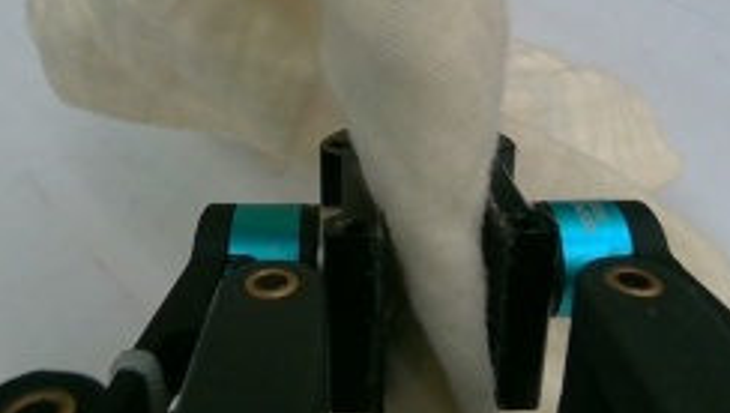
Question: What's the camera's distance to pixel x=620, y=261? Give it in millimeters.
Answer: 76 millimeters.

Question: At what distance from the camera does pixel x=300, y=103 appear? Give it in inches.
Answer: 5.5 inches.

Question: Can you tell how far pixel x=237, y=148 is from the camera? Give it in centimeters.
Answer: 23.9 centimeters.

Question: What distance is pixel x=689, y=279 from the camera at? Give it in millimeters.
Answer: 78 millimeters.

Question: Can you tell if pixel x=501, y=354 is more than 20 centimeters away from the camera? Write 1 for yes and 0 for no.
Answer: 0

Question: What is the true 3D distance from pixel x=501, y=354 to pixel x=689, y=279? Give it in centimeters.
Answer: 2.5 centimeters.

